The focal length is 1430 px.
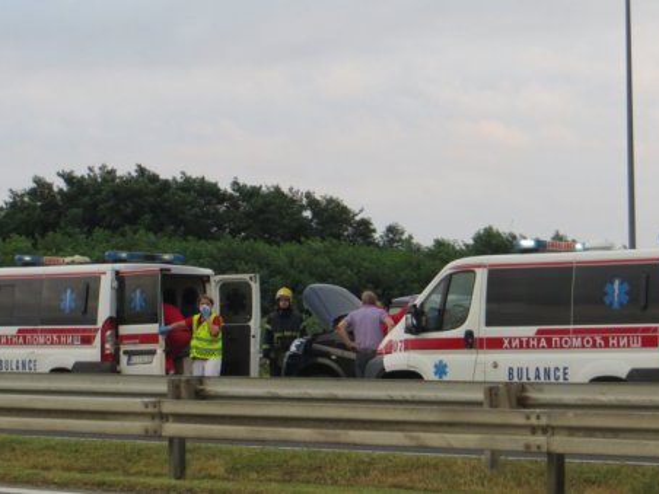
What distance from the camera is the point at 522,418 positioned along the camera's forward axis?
1015 cm

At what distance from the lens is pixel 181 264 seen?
2153 centimetres

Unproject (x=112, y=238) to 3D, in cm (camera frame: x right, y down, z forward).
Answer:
(-862, -35, 5672)

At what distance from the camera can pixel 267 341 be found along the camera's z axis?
68.7ft

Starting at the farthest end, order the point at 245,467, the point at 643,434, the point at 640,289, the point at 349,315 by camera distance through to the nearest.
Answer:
1. the point at 349,315
2. the point at 640,289
3. the point at 245,467
4. the point at 643,434

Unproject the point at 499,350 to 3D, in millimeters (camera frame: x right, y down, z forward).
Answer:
(1879, 1145, 15795)

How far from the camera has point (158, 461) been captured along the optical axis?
12786 mm

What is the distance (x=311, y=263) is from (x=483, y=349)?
37533mm

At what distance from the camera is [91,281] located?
2012cm

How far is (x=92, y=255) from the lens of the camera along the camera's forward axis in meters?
50.8

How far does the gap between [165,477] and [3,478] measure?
4.48ft

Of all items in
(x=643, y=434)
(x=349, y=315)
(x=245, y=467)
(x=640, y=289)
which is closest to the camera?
(x=643, y=434)

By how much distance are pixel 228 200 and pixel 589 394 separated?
69.8 meters

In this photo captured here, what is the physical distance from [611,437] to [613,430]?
0.07 m

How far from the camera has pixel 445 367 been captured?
16072 millimetres

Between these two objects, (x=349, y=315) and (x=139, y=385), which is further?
(x=349, y=315)

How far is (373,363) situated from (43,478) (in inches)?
229

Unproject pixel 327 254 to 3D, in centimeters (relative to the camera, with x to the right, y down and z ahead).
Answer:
(-8, 28, 5531)

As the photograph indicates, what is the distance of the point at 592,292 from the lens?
1529cm

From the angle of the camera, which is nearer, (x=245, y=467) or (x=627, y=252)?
(x=245, y=467)

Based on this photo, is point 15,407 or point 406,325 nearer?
point 15,407

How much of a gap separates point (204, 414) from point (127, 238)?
4266cm

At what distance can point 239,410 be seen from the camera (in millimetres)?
11370
